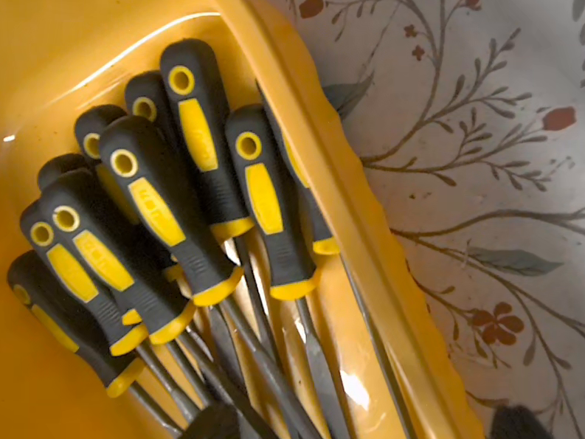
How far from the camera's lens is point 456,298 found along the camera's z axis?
0.170m

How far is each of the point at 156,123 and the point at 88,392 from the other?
0.110 meters

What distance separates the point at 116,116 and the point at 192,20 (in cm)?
3.9

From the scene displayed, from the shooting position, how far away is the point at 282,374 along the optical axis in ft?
0.606

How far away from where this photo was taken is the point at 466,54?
0.473 feet

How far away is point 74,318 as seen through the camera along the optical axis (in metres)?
0.198

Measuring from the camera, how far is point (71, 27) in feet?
0.521

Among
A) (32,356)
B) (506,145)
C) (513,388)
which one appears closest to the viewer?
(506,145)

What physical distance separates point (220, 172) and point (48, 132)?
0.076 metres

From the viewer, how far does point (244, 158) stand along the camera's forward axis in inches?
5.98

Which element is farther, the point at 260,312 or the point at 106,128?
the point at 260,312

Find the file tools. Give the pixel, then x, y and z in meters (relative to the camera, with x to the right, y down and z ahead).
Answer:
(173, 213), at (-0.034, -0.003, 0.157)

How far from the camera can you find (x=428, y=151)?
158 mm

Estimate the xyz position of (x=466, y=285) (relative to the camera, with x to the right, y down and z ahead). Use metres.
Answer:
(0.060, 0.021, 0.167)

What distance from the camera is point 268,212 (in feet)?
0.515

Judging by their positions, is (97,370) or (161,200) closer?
(161,200)

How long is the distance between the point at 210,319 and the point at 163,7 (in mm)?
101

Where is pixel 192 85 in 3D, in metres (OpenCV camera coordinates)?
(-0.029, -0.038, 0.149)
